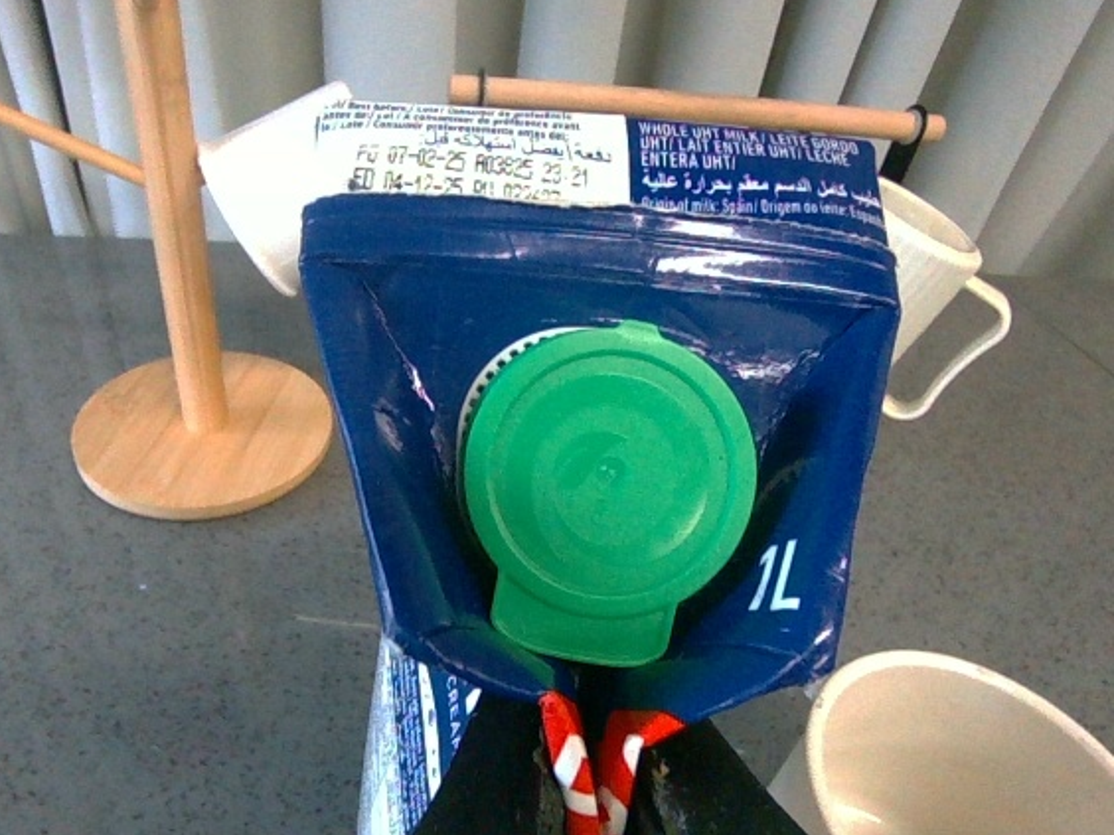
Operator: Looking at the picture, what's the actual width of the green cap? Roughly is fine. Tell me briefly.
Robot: About 1 inch, judging by the image.
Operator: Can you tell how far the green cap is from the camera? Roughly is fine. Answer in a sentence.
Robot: The camera is 3 inches from the green cap.
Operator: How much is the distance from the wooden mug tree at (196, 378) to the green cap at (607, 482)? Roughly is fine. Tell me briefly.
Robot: Roughly 13 inches in a straight line.
